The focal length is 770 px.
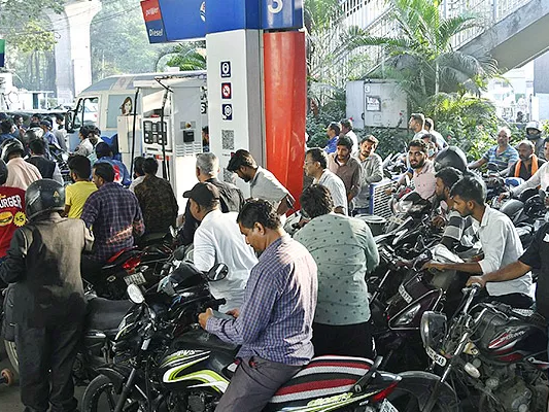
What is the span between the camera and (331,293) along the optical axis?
474 centimetres

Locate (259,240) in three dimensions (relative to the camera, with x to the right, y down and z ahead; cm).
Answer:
(-8, 18, 412)

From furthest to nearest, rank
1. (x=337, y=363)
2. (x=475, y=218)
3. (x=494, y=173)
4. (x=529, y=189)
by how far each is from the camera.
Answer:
(x=494, y=173) → (x=529, y=189) → (x=475, y=218) → (x=337, y=363)

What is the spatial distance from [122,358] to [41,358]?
71 cm

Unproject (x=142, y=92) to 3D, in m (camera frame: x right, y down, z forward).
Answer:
(-2.06, -1.78, 12.04)

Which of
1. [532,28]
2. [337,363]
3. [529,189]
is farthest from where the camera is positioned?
[532,28]

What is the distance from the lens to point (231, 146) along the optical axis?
9191mm

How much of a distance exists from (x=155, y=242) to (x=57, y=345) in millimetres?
2342

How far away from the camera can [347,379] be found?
419 centimetres

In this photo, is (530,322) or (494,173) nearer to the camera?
(530,322)

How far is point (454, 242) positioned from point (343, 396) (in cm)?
178

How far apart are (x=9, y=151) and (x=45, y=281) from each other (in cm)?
385

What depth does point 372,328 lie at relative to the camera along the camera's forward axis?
211 inches

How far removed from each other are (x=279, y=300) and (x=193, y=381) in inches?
35.8

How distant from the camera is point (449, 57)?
17.3 m

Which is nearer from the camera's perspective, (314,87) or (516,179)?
(516,179)

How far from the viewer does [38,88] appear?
5795cm

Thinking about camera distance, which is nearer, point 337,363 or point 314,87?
point 337,363

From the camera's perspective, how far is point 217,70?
9145 mm

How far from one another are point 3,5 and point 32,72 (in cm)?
1886

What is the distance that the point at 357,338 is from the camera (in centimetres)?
478

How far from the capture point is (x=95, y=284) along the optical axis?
22.1 feet

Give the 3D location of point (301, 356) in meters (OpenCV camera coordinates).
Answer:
(0.14, 0.80, 4.08)
